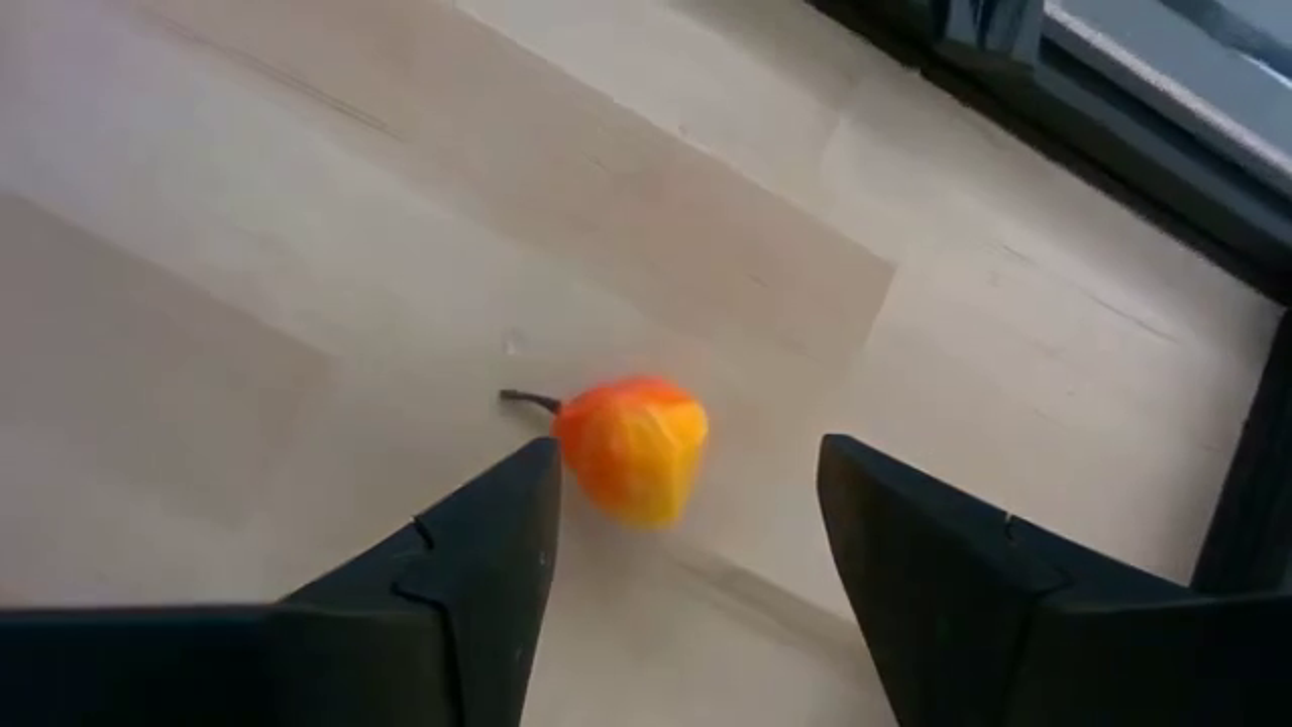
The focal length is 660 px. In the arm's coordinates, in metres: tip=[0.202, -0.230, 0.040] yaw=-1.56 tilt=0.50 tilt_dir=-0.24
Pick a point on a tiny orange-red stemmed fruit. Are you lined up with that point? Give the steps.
Tiny orange-red stemmed fruit: at (630, 427)
Where the gripper would land: (676, 465)
Offset right in the picture ≈ -0.009 m
Offset up in the picture ≈ 0.007 m
Picture right, in the arm's axes = (cos(yaw), sin(yaw)) = (cos(-1.56), sin(-1.56)) = (0.011, -1.000)
Picture up, in the arm's axes = (-sin(yaw), cos(yaw)) = (1.000, 0.011)
Move = offset right × picture right + offset up × picture up = -0.009 × (0.011, -1.000) + 0.007 × (1.000, 0.011) = (0.007, 0.009) m
New position = tip + move = (0.202, -0.230) + (0.007, 0.009) = (0.209, -0.221) m
Length of the move = √(0.007² + 0.009²) = 0.011 m
Lined up (within 0.02 m)? 0.011 < 0.02, so yes
